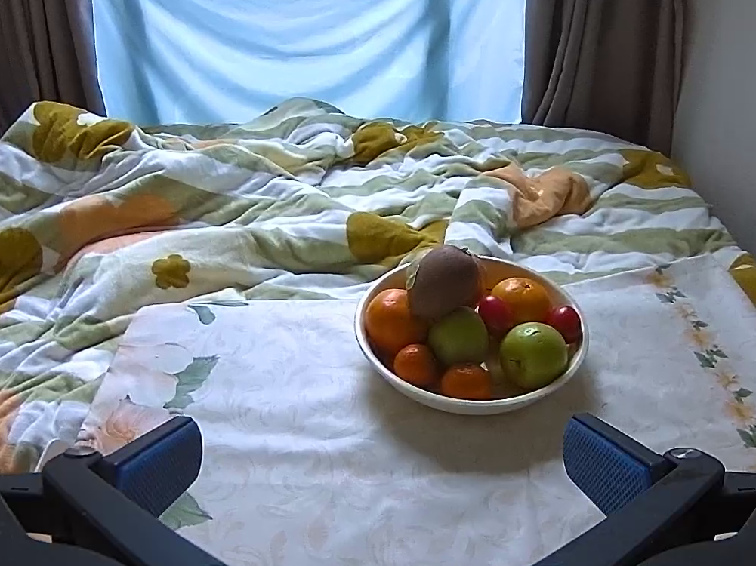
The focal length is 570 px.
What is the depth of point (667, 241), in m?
0.94
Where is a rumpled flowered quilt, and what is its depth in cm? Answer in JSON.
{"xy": [155, 234], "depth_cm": 92.1}
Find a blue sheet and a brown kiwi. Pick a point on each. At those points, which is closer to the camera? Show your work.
Blue sheet: at (307, 23), depth ≈ 147.8 cm
Brown kiwi: at (444, 283), depth ≈ 42.7 cm
Comparison: 42.7 < 147.8
Answer: brown kiwi
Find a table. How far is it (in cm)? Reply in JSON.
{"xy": [307, 445], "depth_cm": 40.3}
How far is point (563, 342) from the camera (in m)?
0.42
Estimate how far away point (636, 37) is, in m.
1.34
